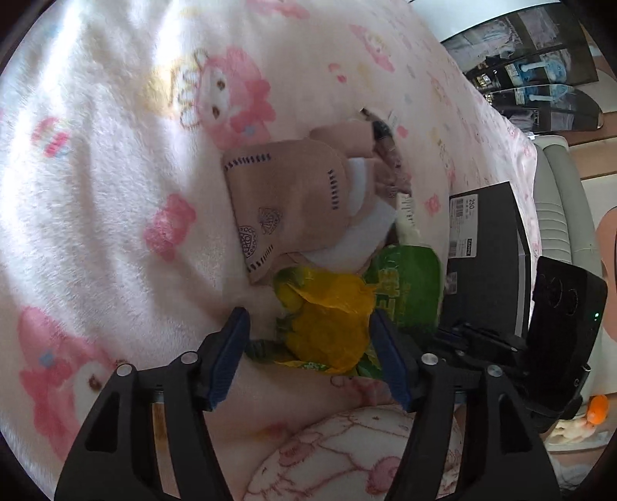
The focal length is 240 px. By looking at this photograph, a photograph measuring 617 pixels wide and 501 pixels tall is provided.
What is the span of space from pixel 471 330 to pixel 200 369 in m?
0.20

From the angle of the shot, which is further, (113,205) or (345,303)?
(345,303)

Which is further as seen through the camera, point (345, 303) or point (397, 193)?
point (397, 193)

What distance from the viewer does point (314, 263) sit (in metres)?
0.15

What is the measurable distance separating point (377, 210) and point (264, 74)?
0.13 m

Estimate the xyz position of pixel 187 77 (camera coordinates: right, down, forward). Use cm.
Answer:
(-7.2, -10.6, 10.1)

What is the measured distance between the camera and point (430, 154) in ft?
0.91

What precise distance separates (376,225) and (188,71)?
0.16 metres

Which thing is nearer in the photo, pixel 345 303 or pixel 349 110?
pixel 345 303

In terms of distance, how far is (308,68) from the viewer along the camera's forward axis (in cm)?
16.1

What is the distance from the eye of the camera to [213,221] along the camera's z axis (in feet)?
0.38

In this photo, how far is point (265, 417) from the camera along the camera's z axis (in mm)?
119

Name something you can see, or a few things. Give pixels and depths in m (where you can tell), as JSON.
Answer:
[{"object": "green packet", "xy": [409, 284], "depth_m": 0.142}, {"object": "black box", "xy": [486, 254], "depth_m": 0.241}, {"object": "pink cartoon blanket", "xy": [97, 174]}, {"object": "yellow corn packet", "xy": [328, 328], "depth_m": 0.120}]

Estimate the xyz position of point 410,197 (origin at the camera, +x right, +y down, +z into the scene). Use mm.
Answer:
(86, -45, 180)

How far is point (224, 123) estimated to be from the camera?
11.9cm

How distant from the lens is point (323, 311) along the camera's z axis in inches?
4.75

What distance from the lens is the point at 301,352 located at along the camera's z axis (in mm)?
123

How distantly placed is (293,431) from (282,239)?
0.431 ft
